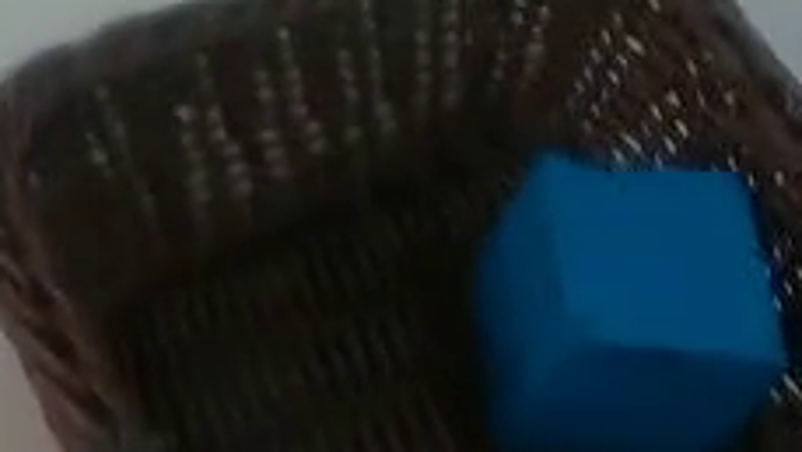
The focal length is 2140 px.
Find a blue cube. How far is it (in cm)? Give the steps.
Position in the image: (628, 310)
Opposite edges: (474, 298), (787, 334)
Apparent size = sqrt((787 - 474)**2 + (334 - 298)**2) = 315 px
True size ~ 7.4 cm
Depth = focal length * true size / apparent size = 2140 * 7.4 / 315 = 50.3 cm
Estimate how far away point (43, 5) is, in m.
0.58
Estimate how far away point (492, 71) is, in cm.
54.0
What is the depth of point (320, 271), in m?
0.52
